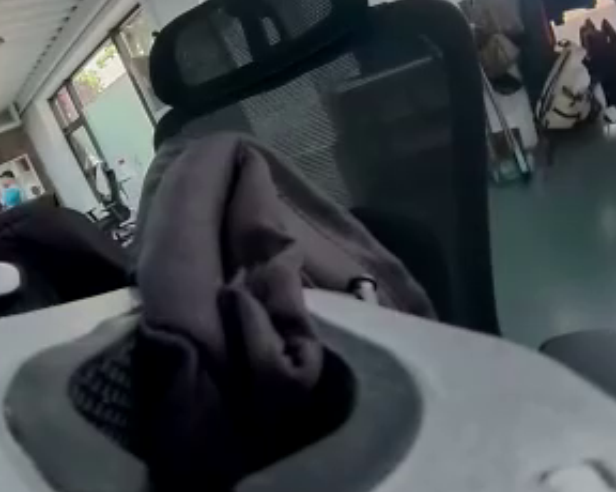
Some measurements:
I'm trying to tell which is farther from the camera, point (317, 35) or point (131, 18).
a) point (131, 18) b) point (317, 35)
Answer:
a
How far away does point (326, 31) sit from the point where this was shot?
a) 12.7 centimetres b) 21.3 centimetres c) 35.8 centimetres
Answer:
c
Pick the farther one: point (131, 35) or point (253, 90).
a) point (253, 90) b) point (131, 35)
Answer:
b
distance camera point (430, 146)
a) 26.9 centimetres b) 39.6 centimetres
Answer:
b
